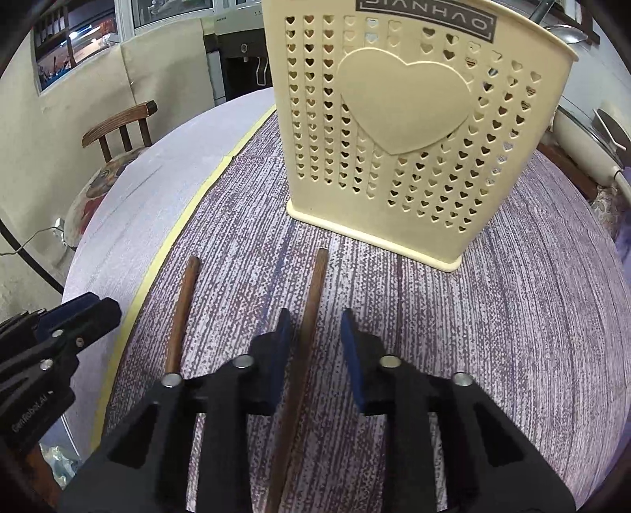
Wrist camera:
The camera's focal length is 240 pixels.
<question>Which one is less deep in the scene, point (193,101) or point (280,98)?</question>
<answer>point (280,98)</answer>
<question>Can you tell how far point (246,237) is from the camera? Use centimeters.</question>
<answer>16.2 centimeters</answer>
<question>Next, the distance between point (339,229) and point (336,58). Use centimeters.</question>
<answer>10.7 centimeters</answer>
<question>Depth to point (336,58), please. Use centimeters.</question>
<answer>7.6 centimeters</answer>
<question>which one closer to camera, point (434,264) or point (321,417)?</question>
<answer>point (321,417)</answer>
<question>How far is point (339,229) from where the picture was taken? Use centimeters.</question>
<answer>16.1 centimeters</answer>
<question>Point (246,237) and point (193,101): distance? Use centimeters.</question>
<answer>84.4 centimeters</answer>
